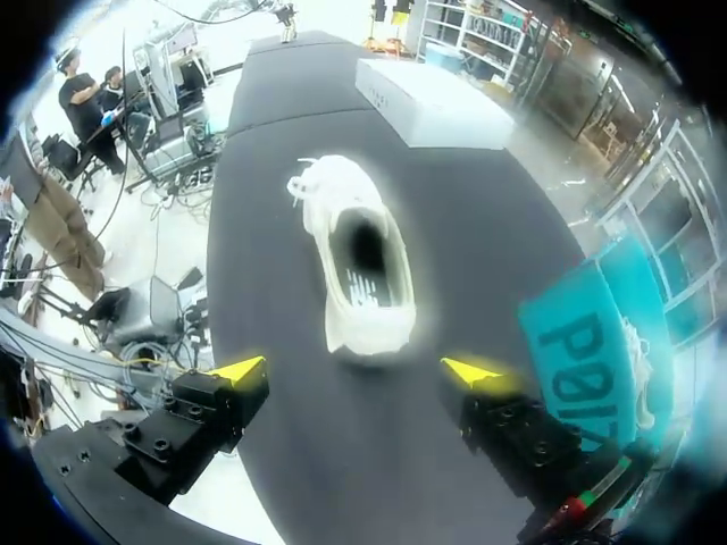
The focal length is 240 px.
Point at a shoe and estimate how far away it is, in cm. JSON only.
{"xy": [361, 294], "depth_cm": 25.2}
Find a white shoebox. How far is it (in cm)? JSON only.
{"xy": [435, 110], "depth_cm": 35.1}
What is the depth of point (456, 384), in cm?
8.4
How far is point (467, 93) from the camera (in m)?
0.418
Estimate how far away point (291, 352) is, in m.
0.255
